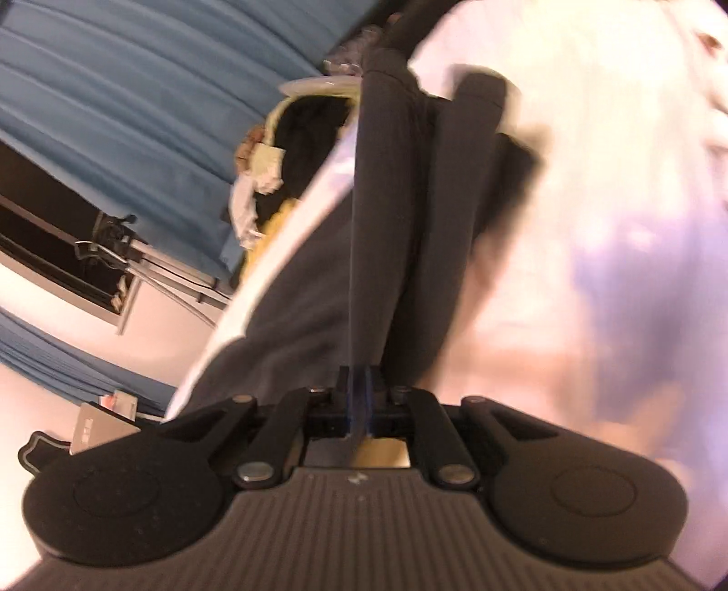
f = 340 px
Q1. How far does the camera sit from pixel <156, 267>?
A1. 126.3 cm.

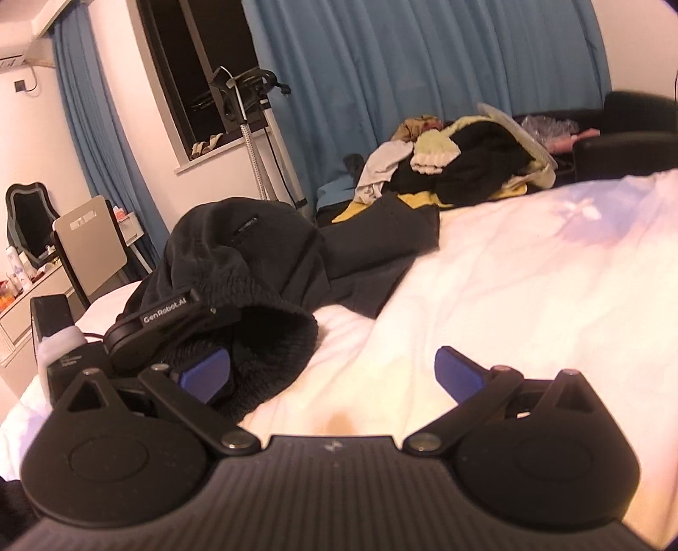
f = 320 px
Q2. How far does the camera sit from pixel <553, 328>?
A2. 22.7 cm.

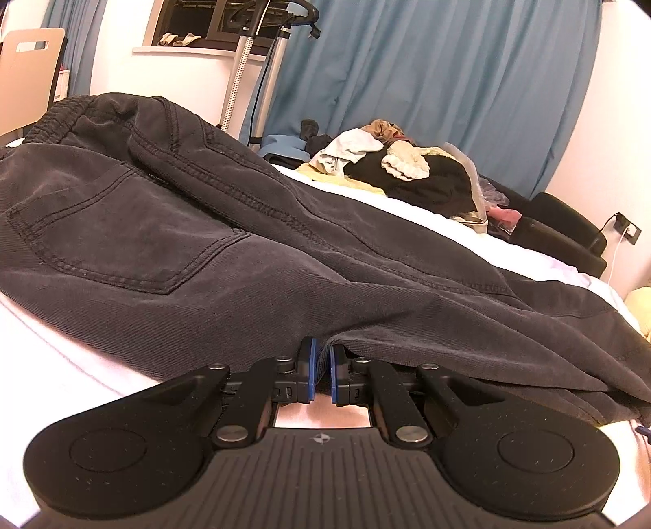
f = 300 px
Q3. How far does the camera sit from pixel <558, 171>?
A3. 136.2 cm.

